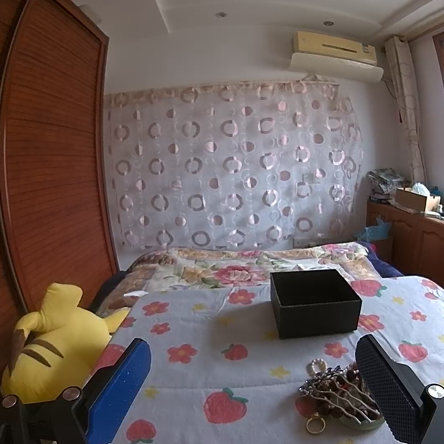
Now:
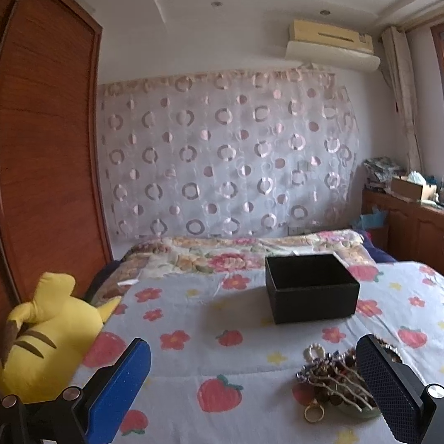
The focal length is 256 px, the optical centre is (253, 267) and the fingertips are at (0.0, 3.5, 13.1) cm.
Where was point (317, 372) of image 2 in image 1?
[319, 386]
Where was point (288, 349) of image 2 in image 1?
[291, 363]
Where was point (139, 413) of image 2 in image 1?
[147, 424]
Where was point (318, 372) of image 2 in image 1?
[320, 386]
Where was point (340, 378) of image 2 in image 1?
[341, 392]
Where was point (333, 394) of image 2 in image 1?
[334, 407]
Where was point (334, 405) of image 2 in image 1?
[335, 417]
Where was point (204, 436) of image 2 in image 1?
out of view
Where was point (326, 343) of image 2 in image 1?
[329, 358]
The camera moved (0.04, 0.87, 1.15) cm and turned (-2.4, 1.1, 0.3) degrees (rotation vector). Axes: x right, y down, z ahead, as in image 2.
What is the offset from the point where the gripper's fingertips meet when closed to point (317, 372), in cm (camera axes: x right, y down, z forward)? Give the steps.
In image 1: (319, 386)
Lens distortion: too large to triangulate
Depth by eye: about 26.1 cm
Right of the camera: about 7.2 cm
Down from the camera: about 11.7 cm
Offset = (right, down, depth) - fingertips = (7.2, 11.7, 26.1) - (0.0, 3.5, 13.1) = (7.2, 8.2, 13.0) cm
Would the fingertips close on that exact spot? no
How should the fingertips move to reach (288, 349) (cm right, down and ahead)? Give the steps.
In image 1: (291, 363)
Lens distortion: small
Without the rotation = (291, 363) rotated by (2.4, -1.1, -0.3) degrees = (286, 351)
Parallax in x = 286 - 288 = -2 px, too small to triangulate
Depth by eye: about 31.6 cm
Right of the camera: about 4.5 cm
Down from the camera: about 10.7 cm
Offset = (right, down, depth) - fingertips = (4.5, 10.7, 31.6) - (0.0, 3.5, 13.1) = (4.5, 7.2, 18.5) cm
Would the fingertips close on that exact spot? no
